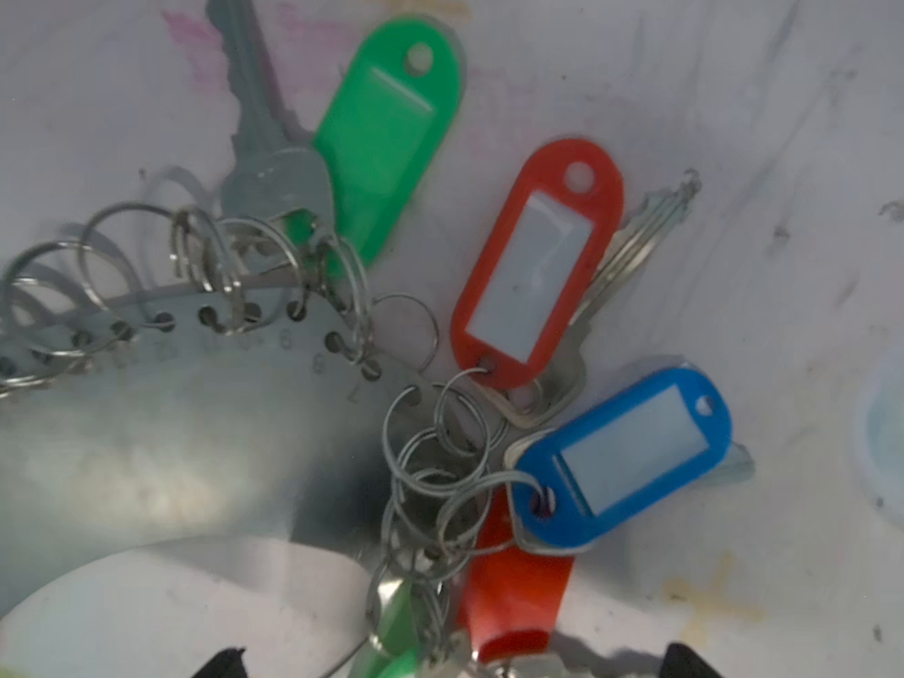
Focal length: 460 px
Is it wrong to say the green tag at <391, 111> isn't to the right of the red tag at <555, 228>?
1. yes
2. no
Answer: 2.
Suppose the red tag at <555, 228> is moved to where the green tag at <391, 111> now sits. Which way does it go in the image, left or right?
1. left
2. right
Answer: 1.
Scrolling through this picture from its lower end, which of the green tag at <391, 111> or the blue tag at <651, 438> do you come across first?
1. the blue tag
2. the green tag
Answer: 1.
